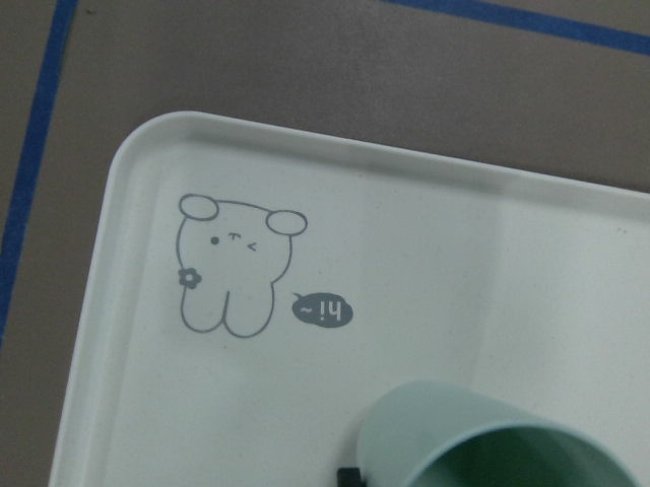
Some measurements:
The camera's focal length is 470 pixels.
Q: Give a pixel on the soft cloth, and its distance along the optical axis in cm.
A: I can't find the soft cloth in this picture.
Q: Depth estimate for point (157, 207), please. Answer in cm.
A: roughly 21.6 centimetres
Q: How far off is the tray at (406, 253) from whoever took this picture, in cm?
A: roughly 22.2 centimetres
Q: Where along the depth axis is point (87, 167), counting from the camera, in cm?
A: roughly 21.8 centimetres
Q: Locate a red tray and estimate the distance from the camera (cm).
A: I can't spot any red tray.
